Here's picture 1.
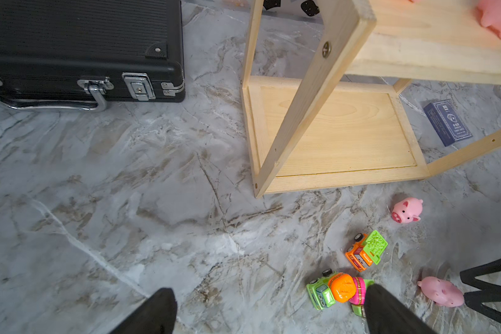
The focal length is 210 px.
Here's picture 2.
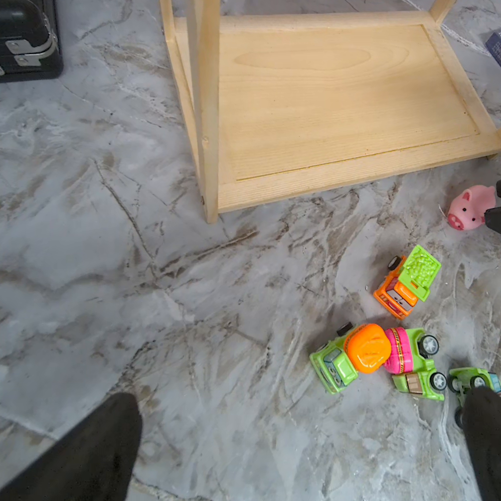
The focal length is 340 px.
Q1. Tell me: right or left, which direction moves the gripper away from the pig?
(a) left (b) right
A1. (a)

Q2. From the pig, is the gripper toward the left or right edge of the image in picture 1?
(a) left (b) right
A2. (a)

